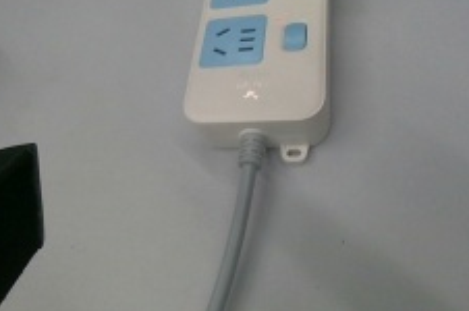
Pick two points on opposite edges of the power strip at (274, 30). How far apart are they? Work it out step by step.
Real size ≈ 7.0 cm
Edges: (198, 30), (326, 30)
Size in pixels = 326 − 198 = 128 px
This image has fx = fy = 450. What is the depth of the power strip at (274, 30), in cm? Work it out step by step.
Distance = focal length × real size / size in pixels = 450 × 7.0 / 128 = 24.6 cm
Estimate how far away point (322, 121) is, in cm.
21.4
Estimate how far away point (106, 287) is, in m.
0.22
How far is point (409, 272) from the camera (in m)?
0.18
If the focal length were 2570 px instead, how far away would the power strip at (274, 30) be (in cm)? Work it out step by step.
Distance = focal length × real size / size in pixels = 2570 × 7.0 / 128 = 140.5 cm
